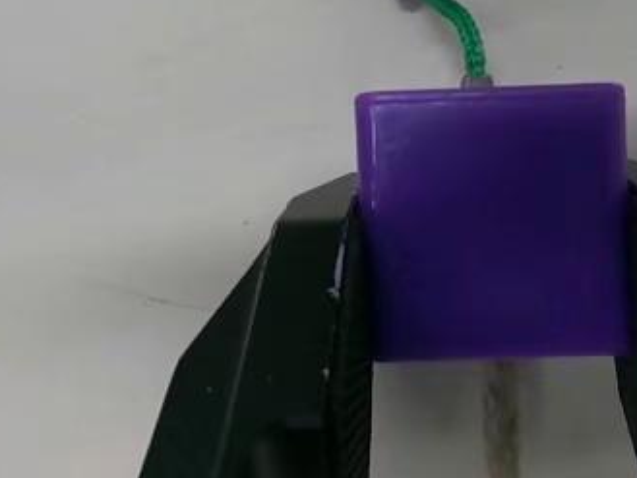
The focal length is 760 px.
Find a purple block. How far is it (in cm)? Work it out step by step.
Position in the image: (490, 186)
Edge pixels: (489, 87), (497, 356)
Apparent size = sqrt((497 - 489)^2 + (356 - 87)^2) = 269 px
Actual size ≈ 2.8 cm
Distance from the camera = focal length * actual size / apparent size = 760 * 2.8 / 269 = 7.9 cm
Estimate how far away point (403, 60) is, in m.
0.11
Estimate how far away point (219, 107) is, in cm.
11.1
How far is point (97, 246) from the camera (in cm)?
10.7
